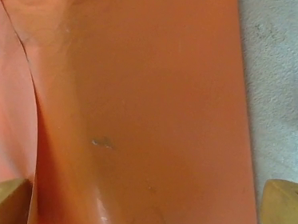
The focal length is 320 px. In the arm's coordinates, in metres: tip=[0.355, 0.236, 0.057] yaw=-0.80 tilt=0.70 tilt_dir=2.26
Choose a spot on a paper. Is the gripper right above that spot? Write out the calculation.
Paper: pixel (132, 90)
Going straight down, the gripper lands at: (148, 194)
Gap right in the image ≈ -0.008 m
Gap up in the image ≈ 0.031 m
Image right, in the arm's axes = (cos(yaw), sin(yaw)) = (cos(-0.80), sin(-0.80)) = (0.697, -0.717)
Image up, in the arm's axes = (-sin(yaw), cos(yaw)) = (0.717, 0.697)
Move = gap right · image right + gap up · image up = -0.008 · (0.697, -0.717) + 0.031 · (0.717, 0.697) = (0.017, 0.027) m
Target = tip + move = (0.355, 0.236) + (0.017, 0.027) = (0.372, 0.263) m
Distance to move = √(0.017² + 0.027²) = 0.032 m
Lined up (within 0.02 m)? 0.032 ≥ 0.02, so no
